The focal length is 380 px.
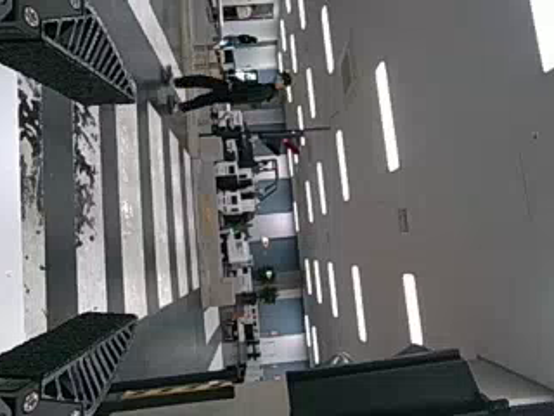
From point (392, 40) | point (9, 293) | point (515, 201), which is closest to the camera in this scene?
point (9, 293)

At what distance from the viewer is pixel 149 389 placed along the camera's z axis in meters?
2.435

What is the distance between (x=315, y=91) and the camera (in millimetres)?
8422

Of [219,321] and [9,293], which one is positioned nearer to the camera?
[9,293]

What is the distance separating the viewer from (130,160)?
3.388m

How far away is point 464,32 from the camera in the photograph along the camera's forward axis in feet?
8.853

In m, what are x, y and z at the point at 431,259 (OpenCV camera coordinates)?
(1.463, 0.483, 3.560)

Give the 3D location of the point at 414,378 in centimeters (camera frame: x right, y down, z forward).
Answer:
(53.3, 66.2, 145.7)

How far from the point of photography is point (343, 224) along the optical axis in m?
7.198

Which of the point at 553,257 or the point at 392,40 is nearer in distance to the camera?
the point at 553,257

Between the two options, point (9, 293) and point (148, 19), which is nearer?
point (9, 293)

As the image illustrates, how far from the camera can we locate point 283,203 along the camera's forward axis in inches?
530.03

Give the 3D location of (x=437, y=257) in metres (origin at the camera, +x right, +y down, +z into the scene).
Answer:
(1.466, 0.452, 3.450)

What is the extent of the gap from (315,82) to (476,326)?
661.6 centimetres

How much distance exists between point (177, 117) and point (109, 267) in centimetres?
350.0

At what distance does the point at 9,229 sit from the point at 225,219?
9.586 m

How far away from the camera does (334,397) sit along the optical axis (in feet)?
4.683

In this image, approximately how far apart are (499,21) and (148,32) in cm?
370.0

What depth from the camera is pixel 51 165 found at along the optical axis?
204.7cm

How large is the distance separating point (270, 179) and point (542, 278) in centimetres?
1140.9

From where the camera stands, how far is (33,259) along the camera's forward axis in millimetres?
1817

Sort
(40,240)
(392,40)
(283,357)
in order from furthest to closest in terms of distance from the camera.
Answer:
1. (283,357)
2. (392,40)
3. (40,240)

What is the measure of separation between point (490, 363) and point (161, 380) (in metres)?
2.317
